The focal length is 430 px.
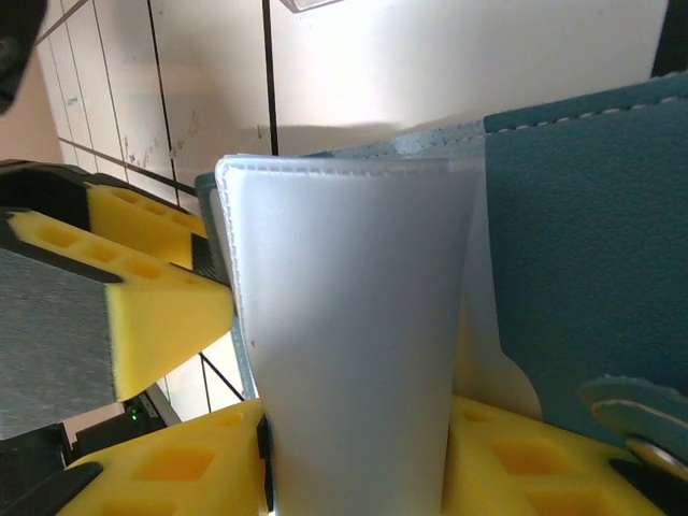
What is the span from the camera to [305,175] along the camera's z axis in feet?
0.185

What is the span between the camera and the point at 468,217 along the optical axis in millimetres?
63

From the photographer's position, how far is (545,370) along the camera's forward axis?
0.074m

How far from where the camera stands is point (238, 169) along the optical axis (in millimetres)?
61

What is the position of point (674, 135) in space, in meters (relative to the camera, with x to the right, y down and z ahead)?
(0.041, -0.015, 0.051)

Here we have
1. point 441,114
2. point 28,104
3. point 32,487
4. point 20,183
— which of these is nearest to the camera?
point 441,114

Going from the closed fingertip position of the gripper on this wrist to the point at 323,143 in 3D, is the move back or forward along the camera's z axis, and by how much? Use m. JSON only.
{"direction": "forward", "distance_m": 0.020}

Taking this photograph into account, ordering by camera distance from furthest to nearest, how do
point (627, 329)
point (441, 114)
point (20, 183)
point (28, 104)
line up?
1. point (28, 104)
2. point (20, 183)
3. point (441, 114)
4. point (627, 329)

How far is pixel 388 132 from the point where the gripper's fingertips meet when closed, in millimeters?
64

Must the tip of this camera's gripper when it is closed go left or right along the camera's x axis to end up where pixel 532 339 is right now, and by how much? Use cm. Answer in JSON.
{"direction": "right", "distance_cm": 3.1}

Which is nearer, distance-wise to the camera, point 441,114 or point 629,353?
point 629,353

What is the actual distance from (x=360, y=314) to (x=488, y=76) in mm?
47

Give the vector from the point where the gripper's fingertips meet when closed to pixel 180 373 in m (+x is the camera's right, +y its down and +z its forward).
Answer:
(-0.120, 0.045, 0.211)

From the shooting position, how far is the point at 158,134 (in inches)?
8.55

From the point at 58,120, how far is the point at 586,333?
573 millimetres

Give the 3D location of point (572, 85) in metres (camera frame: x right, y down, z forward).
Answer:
(0.034, -0.026, 0.063)

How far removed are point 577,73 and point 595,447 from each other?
0.057 m

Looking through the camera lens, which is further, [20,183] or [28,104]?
[28,104]

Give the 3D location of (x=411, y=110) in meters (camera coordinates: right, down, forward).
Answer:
(0.014, -0.031, 0.088)

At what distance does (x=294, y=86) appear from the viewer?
117mm

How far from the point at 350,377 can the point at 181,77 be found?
6.38 inches

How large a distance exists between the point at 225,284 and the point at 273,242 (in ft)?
0.262

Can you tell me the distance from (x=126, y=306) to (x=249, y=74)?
8.0 centimetres

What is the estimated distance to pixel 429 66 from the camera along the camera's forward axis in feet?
0.268

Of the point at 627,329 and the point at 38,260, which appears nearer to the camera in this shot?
the point at 627,329

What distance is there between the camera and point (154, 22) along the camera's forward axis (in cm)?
18.6

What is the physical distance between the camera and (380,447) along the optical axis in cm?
6.9
